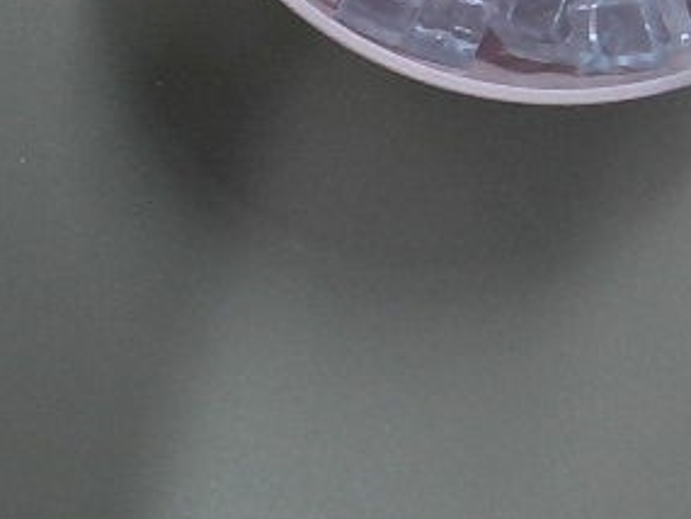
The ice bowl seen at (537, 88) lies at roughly 26 centimeters from the camera.
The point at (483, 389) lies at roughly 34 centimeters from the camera.
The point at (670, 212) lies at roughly 35 centimeters from the camera.
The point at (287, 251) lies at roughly 34 centimeters from the camera.
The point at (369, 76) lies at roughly 34 centimeters from the camera.
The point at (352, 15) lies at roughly 29 centimeters from the camera.
